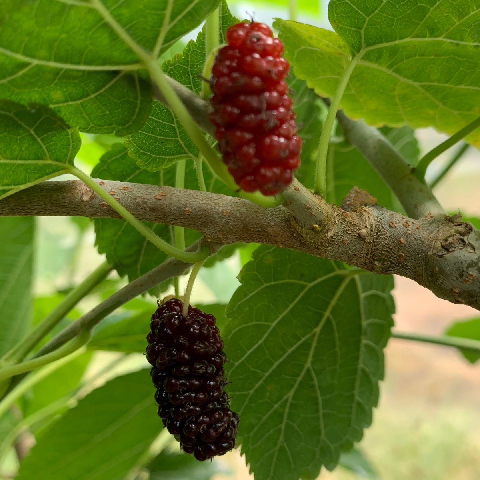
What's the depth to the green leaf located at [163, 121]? 14 centimeters
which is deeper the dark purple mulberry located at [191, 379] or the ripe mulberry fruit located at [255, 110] the dark purple mulberry
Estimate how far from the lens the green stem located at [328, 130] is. 13 centimeters
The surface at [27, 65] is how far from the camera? 12 centimeters
